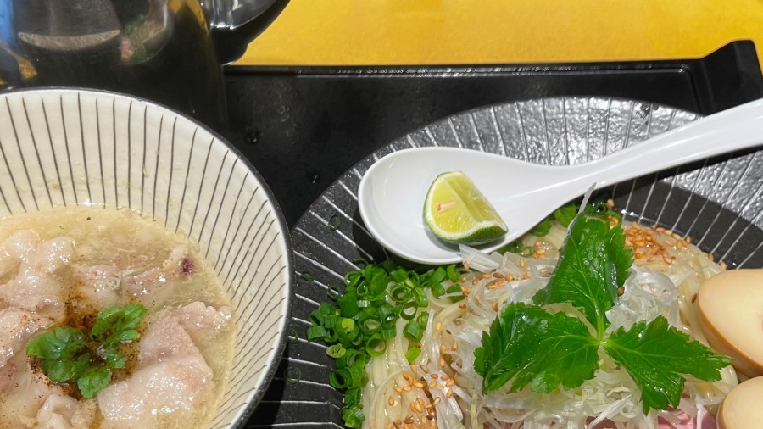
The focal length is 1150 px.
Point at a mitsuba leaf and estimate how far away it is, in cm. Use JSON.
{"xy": [536, 350], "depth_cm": 43.9}
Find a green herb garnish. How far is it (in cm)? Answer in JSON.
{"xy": [581, 344], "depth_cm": 44.2}
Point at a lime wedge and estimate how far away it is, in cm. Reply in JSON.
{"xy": [460, 211], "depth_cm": 51.7}
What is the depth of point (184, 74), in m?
0.503
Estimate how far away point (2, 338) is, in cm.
44.7
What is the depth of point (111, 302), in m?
0.462
